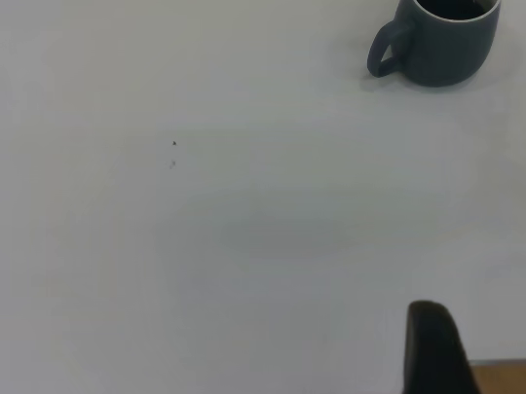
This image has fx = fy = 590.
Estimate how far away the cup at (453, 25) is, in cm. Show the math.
Real span ≈ 8.8 cm
Edges: (395, 15), (494, 33)
Span in the image = sqrt((494 - 395)^2 + (33 - 15)^2) = 101 px
Distance = focal length * real span / span in the image = 590 * 8.8 / 101 = 51.4 cm
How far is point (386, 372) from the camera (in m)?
0.459
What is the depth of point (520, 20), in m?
0.607
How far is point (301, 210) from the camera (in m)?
0.517
